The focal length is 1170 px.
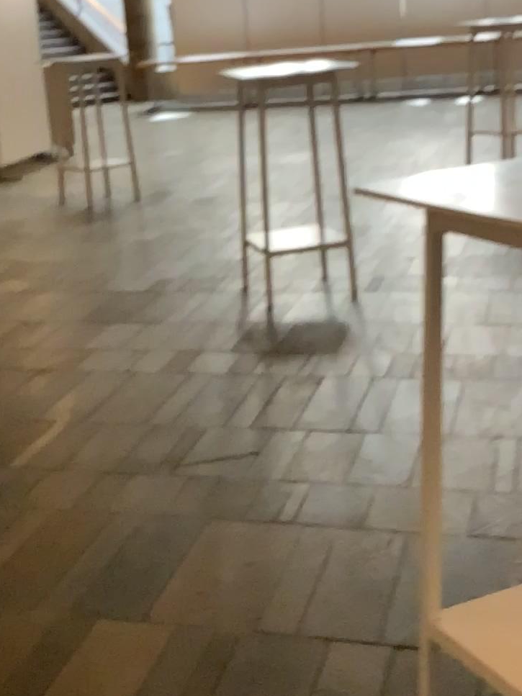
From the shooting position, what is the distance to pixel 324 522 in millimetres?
3540

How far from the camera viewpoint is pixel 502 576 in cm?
314

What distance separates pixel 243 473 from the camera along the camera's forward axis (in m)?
3.90

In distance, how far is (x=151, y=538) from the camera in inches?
137

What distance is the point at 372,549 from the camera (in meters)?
3.36

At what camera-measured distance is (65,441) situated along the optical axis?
14.0 feet

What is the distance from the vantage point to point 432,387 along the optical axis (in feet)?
9.26
